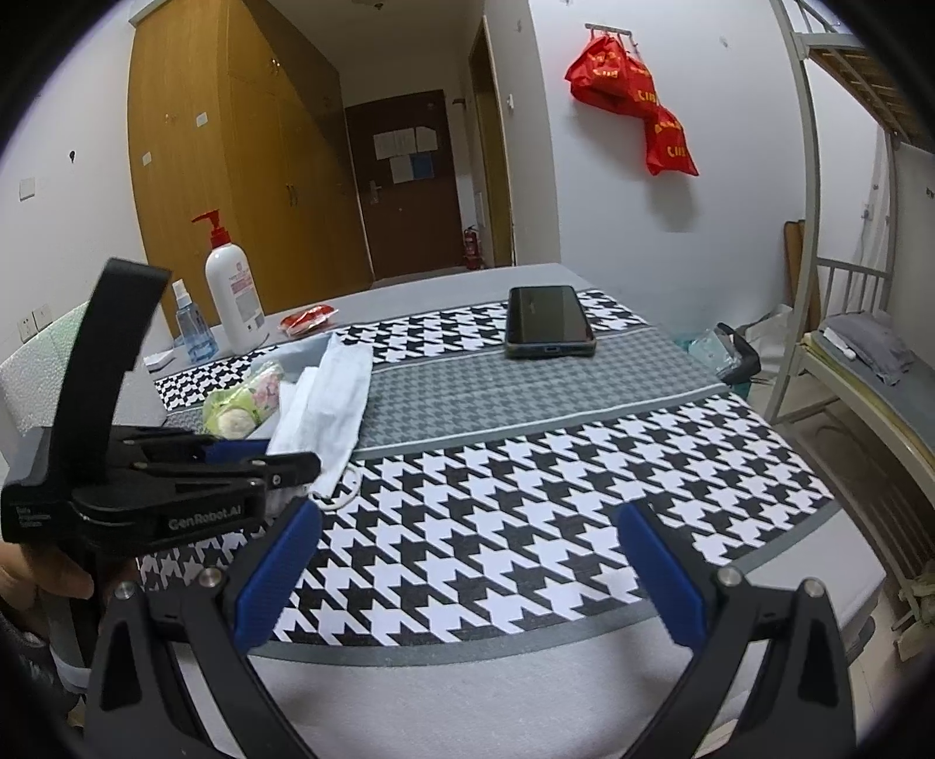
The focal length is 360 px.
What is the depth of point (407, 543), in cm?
15.9
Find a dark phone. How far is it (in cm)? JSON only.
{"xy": [547, 322], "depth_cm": 32.0}
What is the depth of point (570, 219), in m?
1.182
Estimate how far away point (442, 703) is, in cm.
9.3
